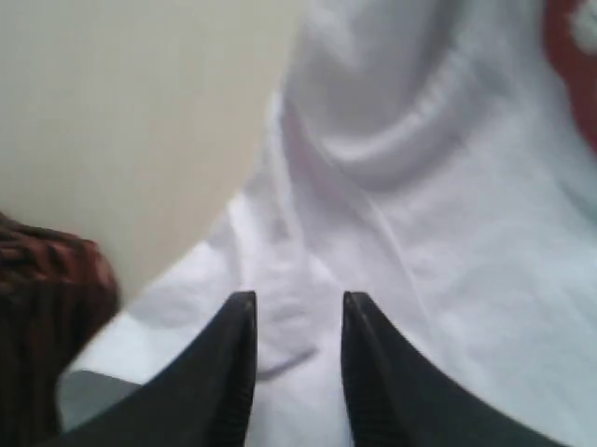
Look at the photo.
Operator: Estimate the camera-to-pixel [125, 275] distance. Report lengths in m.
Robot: About 0.214 meters from the camera.
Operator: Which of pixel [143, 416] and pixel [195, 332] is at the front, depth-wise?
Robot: Pixel [143, 416], by the look of it.
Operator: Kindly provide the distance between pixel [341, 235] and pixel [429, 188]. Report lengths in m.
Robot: I'd say 0.034 meters.
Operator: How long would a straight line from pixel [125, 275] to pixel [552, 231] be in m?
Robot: Close to 0.175 meters.
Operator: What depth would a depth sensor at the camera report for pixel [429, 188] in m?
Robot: Looks like 0.145 meters.
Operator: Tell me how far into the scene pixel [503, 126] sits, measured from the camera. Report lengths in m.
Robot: Depth: 0.131 meters.
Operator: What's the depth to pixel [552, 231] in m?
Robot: Somewhere near 0.128 meters.
